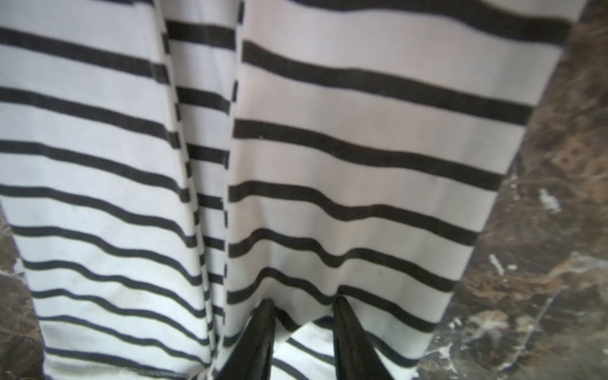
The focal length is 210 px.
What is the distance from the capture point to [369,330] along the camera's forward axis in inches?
3.82

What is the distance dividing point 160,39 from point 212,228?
6.3 cm

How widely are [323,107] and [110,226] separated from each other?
0.102 metres

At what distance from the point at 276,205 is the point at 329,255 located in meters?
0.029

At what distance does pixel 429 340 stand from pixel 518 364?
0.048 meters

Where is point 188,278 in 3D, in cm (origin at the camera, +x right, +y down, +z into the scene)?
(-5.2, 3.8, 9.6)

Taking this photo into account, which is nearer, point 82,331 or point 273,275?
point 273,275

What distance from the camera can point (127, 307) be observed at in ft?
0.354

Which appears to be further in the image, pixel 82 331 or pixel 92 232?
pixel 82 331

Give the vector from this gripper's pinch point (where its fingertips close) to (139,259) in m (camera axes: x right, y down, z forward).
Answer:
(-0.075, -0.020, 0.002)

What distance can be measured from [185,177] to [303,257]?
5.4 centimetres

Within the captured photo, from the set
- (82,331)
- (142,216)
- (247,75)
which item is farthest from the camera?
(82,331)

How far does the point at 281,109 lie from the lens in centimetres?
7.0

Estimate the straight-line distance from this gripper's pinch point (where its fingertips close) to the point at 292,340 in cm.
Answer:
1.9

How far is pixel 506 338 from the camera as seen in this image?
0.093 meters

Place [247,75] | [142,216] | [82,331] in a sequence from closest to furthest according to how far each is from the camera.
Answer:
[247,75]
[142,216]
[82,331]

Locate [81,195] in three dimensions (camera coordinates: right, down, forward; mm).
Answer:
(-94, 3, 90)

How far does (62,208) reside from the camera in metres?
0.093

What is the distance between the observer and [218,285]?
0.099 meters

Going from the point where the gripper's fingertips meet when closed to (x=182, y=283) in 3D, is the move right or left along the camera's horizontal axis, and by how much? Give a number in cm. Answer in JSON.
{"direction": "left", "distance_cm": 5.6}

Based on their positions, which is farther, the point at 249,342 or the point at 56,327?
the point at 56,327

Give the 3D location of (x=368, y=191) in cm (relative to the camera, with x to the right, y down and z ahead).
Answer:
(2.4, 0.1, 7.7)

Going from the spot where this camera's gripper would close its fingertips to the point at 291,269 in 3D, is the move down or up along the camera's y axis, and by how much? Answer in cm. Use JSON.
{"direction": "up", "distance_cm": 1.8}

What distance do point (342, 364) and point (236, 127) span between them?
86 mm

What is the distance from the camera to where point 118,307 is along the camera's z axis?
0.355 feet

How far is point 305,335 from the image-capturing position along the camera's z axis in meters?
0.100

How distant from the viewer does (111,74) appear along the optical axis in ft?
0.235
